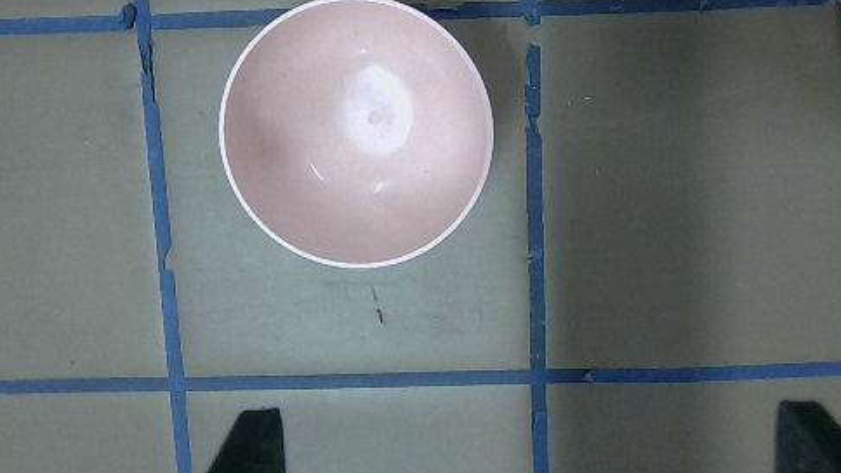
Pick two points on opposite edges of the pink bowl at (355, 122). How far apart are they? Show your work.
Real size ≈ 14.9 cm
Opposite edges: (219, 131), (492, 131)
Apparent size = 492 - 219 = 273 px
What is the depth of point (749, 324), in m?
0.514
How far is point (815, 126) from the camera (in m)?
0.494
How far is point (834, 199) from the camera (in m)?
0.500
